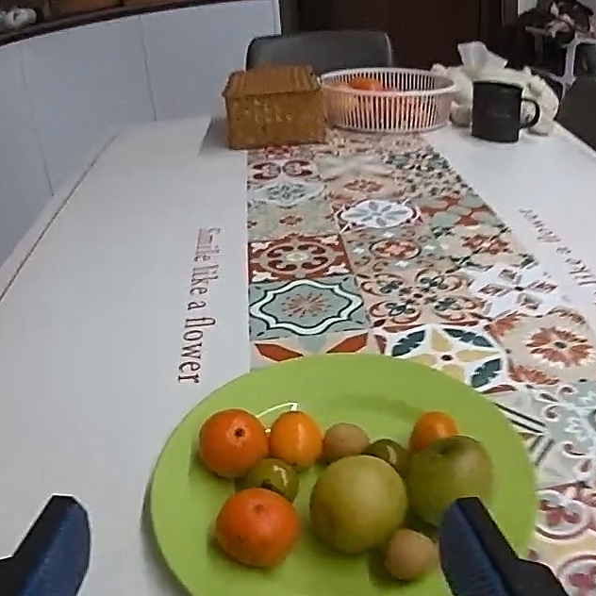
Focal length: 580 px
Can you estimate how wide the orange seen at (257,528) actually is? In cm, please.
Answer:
4.0cm.
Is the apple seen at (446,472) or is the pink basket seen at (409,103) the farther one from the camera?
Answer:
The pink basket.
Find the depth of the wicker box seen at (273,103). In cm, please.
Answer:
85.9cm.
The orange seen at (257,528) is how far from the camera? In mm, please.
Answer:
277mm.
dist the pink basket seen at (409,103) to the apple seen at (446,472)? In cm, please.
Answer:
77.9cm.
